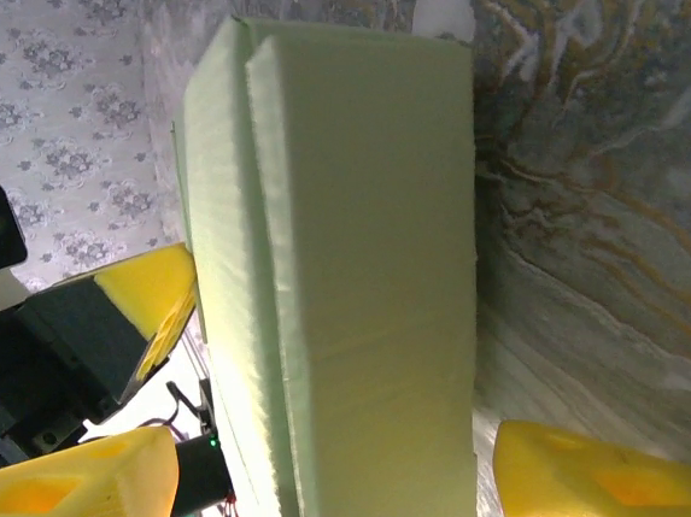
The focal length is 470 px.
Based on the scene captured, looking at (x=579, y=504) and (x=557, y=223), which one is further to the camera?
(x=557, y=223)

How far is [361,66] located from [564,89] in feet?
0.121

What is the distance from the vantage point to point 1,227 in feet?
0.728

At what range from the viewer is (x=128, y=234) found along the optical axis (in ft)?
2.034

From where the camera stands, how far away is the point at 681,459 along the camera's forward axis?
74mm

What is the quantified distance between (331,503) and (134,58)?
616mm

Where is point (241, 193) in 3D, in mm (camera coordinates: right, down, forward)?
(-17, -10, 75)

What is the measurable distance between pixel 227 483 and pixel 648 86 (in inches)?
16.29

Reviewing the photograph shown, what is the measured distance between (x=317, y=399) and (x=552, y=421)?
0.051 m

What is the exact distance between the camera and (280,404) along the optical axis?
0.081 metres

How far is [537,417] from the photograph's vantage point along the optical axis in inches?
3.89

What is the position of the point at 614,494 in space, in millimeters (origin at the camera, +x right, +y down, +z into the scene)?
(40, 36, 71)

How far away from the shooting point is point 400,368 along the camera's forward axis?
84 mm

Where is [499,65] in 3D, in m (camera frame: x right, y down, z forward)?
(0.030, -0.037, 0.093)

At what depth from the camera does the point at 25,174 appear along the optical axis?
21.45 inches

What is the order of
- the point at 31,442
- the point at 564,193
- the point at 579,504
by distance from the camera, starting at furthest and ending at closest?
1. the point at 31,442
2. the point at 564,193
3. the point at 579,504

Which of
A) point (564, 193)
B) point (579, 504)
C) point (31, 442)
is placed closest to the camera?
point (579, 504)

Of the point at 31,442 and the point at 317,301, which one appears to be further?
the point at 31,442

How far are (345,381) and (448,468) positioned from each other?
3.4 cm

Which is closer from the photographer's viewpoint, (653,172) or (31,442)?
(653,172)

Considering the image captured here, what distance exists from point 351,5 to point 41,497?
13.6cm

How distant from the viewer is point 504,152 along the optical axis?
95 mm

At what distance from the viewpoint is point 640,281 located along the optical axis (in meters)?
0.075
